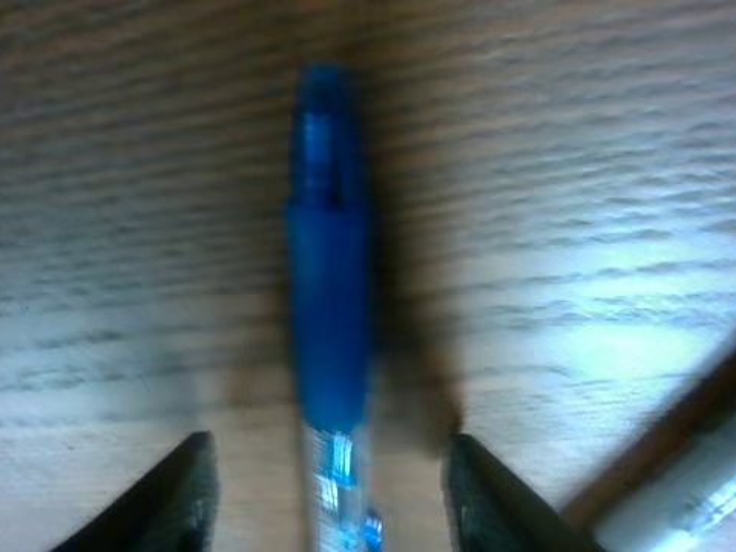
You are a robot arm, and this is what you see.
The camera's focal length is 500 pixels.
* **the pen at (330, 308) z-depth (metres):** 0.073
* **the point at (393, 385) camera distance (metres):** 0.094
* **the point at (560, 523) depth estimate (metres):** 0.063
